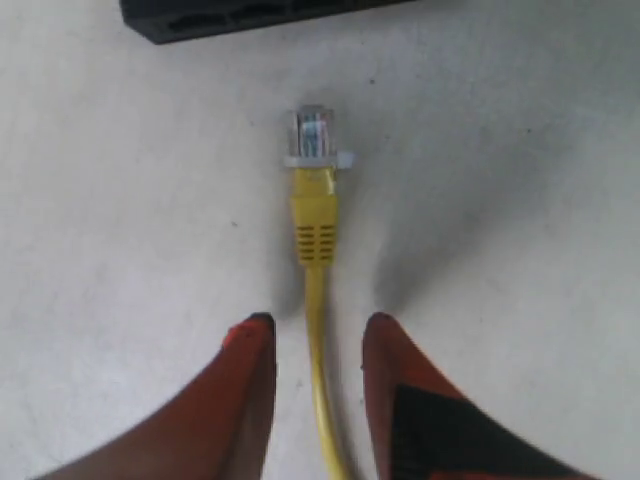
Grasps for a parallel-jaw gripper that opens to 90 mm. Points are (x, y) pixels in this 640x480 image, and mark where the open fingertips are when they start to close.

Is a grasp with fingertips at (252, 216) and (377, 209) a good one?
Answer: Yes

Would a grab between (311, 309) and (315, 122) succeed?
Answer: No

